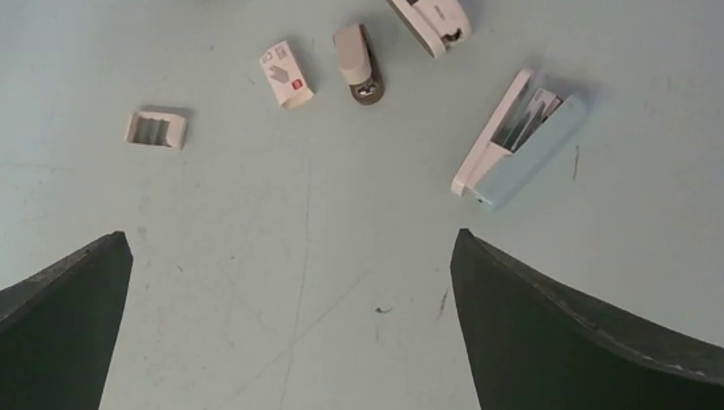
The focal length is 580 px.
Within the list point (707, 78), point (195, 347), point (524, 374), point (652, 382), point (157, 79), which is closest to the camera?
point (652, 382)

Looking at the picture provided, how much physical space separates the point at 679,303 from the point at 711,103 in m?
0.14

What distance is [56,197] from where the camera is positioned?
1.839 feet

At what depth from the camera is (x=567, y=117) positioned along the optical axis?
1.372ft

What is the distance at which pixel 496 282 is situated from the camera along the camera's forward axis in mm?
122

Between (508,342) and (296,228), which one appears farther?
(296,228)

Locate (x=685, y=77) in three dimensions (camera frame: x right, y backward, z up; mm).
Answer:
(224, -427, 90)

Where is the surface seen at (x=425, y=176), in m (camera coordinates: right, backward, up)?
(0.048, -0.463, 0.023)

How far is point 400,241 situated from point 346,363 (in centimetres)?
10.3

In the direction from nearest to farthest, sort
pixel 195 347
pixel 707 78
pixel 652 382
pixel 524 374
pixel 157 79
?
pixel 652 382 < pixel 524 374 < pixel 707 78 < pixel 195 347 < pixel 157 79

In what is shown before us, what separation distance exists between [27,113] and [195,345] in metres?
0.33

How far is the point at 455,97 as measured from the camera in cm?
46.8

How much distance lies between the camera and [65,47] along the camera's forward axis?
1.951 ft

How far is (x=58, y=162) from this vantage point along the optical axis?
0.57m

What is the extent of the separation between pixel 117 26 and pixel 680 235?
1.775 ft

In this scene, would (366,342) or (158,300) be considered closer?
(366,342)

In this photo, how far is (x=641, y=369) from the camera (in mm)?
76

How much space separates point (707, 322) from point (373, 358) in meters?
0.22

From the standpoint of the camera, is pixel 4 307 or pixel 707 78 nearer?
pixel 4 307

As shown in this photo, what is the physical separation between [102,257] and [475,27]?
412mm

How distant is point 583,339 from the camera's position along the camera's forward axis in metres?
0.09

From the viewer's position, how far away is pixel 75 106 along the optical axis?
0.57 metres

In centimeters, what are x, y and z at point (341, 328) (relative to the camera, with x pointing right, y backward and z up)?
(-1.8, -45.9, -9.7)
